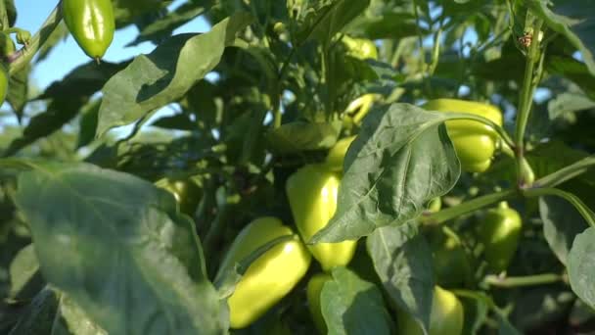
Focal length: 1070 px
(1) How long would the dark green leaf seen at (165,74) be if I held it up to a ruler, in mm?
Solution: 132mm.
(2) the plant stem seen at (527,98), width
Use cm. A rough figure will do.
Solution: 1cm.
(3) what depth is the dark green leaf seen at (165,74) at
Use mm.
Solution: 757mm.
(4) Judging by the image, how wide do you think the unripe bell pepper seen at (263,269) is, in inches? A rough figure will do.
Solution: 2in.
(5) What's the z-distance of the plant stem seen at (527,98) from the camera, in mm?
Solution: 802mm.
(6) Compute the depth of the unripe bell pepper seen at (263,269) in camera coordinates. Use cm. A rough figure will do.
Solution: 83cm.
